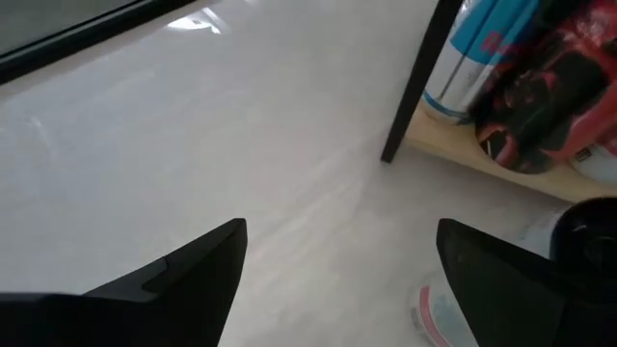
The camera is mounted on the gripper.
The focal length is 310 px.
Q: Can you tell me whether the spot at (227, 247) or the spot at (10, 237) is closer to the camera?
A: the spot at (227, 247)
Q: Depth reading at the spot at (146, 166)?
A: 283 millimetres
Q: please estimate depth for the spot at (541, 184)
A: 232 millimetres
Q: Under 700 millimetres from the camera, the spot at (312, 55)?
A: yes
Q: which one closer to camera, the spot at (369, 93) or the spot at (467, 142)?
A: the spot at (467, 142)
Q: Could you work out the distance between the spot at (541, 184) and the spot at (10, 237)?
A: 422 millimetres
